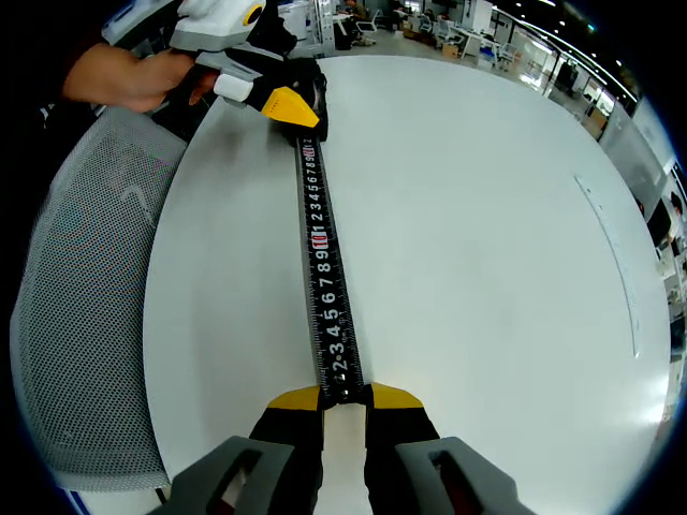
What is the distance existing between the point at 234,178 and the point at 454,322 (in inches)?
8.96

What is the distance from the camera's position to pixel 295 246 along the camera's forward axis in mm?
159

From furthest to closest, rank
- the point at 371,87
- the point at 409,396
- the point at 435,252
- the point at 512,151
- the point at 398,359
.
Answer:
1. the point at 371,87
2. the point at 512,151
3. the point at 435,252
4. the point at 398,359
5. the point at 409,396

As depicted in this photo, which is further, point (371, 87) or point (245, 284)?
point (371, 87)

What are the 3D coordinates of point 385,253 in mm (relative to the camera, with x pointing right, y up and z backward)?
(27, 13, -152)

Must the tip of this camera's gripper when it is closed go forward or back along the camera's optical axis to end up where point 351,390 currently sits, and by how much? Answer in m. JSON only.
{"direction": "back", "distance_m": 0.020}

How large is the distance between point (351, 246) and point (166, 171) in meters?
0.29

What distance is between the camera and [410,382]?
12.3cm

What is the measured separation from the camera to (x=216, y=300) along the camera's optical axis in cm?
14.9

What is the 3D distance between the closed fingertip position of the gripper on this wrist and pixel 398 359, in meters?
0.03

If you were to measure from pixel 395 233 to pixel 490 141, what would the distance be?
0.18 m

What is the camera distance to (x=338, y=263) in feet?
0.45

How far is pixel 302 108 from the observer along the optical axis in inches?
6.10

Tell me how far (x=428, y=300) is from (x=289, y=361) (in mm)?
97

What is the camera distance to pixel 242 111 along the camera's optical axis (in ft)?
0.81

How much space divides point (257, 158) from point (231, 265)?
119mm

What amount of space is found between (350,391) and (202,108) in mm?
1316

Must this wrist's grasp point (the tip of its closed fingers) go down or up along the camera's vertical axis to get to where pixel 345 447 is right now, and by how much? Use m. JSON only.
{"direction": "down", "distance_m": 0.047}

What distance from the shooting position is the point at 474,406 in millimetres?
113

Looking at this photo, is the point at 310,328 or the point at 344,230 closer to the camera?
the point at 310,328

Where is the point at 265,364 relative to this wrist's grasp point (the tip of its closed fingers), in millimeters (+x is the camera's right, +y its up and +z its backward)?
(-56, 2, -7)

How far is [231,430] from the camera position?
0.12 metres

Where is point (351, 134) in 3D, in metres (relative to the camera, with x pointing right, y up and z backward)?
(0.006, 0.139, -0.199)

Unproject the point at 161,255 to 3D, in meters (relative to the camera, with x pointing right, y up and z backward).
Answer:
(-0.181, 0.016, -0.169)

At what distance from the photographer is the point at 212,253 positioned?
16.4 cm

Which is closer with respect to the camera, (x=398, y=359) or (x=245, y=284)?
(x=398, y=359)

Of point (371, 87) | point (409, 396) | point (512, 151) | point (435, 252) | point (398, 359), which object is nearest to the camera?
point (409, 396)
